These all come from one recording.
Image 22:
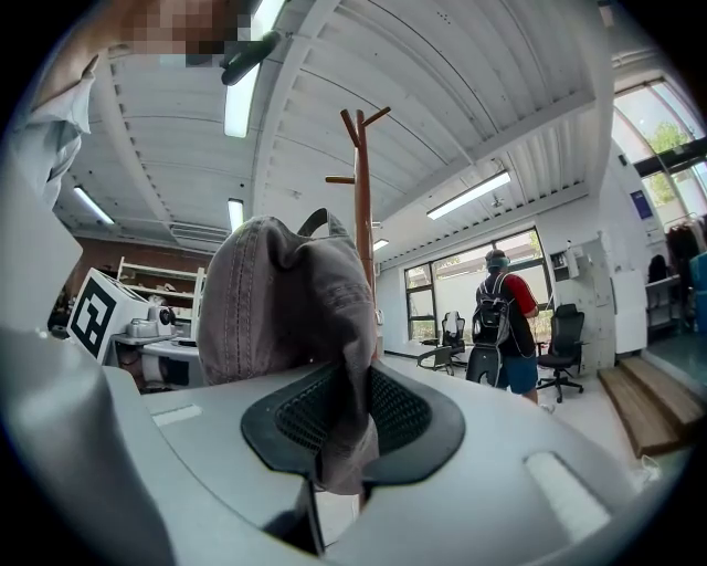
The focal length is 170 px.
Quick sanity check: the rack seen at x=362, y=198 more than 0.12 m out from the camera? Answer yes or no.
Yes.
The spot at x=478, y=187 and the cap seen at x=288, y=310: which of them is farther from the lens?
The spot at x=478, y=187 is more distant.
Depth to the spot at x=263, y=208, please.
Around 2.50 m.
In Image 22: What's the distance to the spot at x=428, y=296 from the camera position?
Looks like 4.22 m.
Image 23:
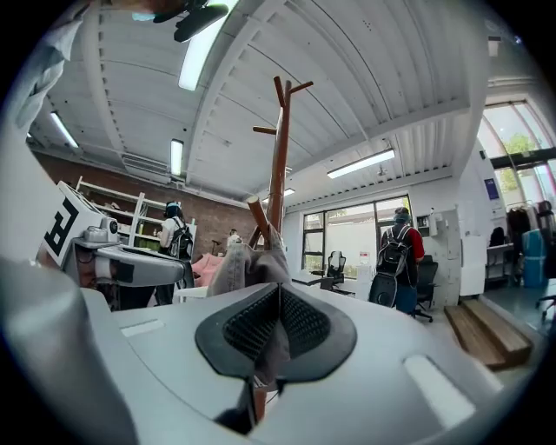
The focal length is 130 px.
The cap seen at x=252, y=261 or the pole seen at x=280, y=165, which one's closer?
The cap, I think.
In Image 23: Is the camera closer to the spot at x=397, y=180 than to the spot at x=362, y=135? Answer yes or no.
No.
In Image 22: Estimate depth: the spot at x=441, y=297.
About 3.87 m from the camera.
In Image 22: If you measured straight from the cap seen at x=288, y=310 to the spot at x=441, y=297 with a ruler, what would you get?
Best guess: 4.37 m.
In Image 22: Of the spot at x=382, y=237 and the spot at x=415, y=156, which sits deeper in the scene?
I'd go with the spot at x=382, y=237.
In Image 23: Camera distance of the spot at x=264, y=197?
4.06 m.
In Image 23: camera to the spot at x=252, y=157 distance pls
Somewhere near 2.53 m.
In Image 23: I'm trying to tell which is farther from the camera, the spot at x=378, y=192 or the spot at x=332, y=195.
The more distant is the spot at x=332, y=195.
